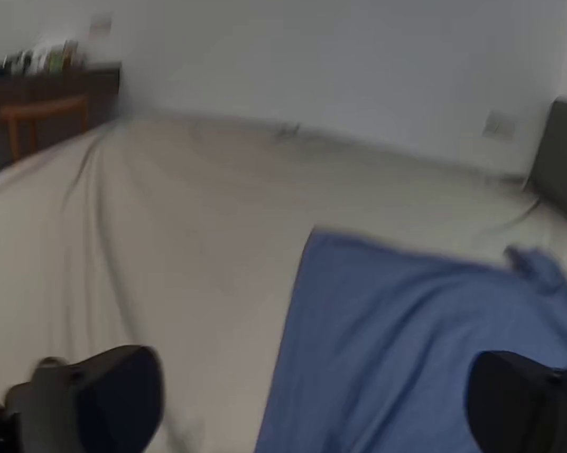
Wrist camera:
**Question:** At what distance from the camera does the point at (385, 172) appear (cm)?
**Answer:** About 95.0 cm from the camera.

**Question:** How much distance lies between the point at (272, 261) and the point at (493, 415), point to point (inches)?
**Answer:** Somewhere around 16.5 in.

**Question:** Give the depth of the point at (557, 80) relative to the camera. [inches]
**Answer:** It's about 37.5 in away.

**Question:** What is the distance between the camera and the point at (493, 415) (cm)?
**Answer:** Approximately 6.0 cm.

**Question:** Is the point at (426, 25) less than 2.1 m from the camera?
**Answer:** yes

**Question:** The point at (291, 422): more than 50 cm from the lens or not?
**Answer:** no

